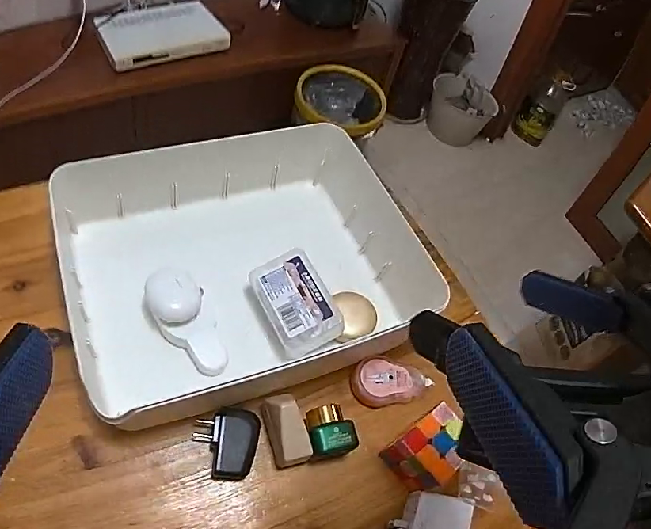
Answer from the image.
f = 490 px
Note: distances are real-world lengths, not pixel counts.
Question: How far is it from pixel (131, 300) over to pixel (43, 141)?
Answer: 2.7 feet.

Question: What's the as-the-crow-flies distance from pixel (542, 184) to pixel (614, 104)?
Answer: 4.0 feet.

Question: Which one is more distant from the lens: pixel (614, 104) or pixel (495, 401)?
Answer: Pixel (614, 104).

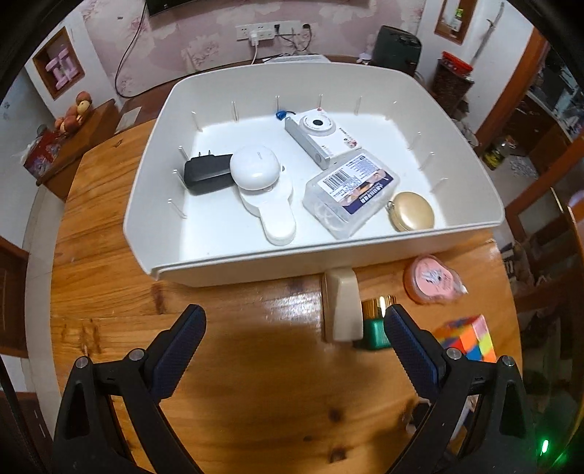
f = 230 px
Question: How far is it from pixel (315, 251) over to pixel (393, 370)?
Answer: 0.5 feet.

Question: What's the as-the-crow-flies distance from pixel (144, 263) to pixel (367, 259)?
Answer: 0.5 feet.

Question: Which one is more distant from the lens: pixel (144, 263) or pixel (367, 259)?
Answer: Pixel (367, 259).

